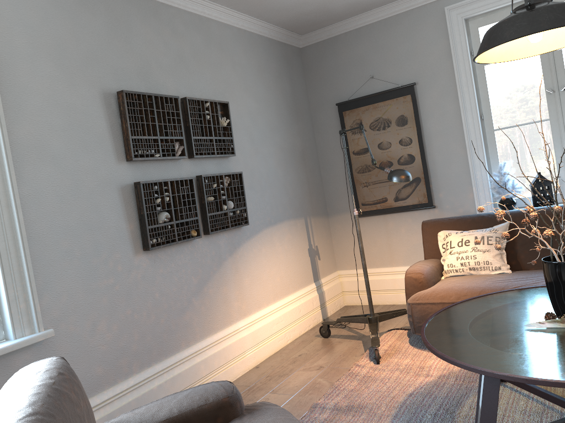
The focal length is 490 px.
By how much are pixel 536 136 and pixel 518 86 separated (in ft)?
1.41

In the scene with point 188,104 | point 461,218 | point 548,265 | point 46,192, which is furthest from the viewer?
point 461,218

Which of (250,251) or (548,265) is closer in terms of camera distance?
(548,265)

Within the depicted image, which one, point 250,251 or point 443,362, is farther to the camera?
point 250,251

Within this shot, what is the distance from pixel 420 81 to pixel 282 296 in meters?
2.26

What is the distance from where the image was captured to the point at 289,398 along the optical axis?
9.70ft

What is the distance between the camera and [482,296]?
2.70 meters

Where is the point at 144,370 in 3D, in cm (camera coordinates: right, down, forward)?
(-80, 94, 282)

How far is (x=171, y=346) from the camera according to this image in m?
3.02

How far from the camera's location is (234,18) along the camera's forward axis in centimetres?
397

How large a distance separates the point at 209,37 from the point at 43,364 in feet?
9.14

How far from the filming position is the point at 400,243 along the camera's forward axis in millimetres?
4633

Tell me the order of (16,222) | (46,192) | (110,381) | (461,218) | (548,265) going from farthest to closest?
(461,218) > (110,381) > (46,192) > (16,222) > (548,265)

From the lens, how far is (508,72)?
403cm

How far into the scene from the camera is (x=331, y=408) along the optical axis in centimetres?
264

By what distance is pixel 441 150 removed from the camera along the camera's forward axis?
4.33 m

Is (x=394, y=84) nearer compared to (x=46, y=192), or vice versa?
(x=46, y=192)

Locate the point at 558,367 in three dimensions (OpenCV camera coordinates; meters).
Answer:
(0.94, 0.54, 1.67)

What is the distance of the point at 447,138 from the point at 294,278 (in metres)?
1.82

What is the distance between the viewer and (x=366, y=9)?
14.4 feet

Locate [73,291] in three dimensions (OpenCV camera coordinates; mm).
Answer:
(-1075, 426, 2513)

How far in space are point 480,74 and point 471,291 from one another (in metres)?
2.01

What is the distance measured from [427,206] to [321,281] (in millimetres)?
1202
